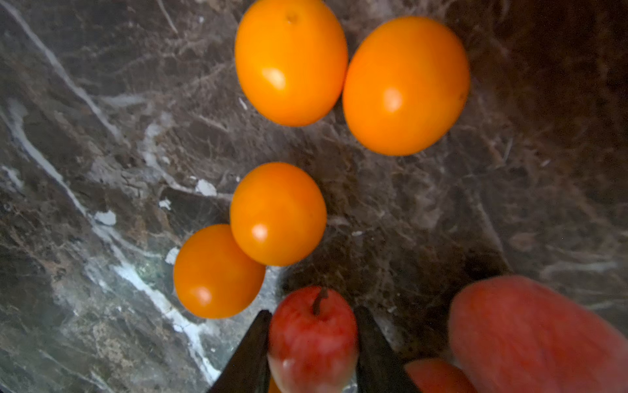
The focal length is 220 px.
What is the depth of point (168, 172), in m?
0.099
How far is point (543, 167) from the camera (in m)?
0.078
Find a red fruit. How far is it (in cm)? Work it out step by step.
Location: (312, 337)
Edges: (269, 339), (358, 339)
Apparent size = 358 - 269 = 89 px
Real size: about 3.1 cm
Depth = focal length * real size / apparent size = 220 * 3.1 / 89 = 7.7 cm
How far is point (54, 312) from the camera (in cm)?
13.1
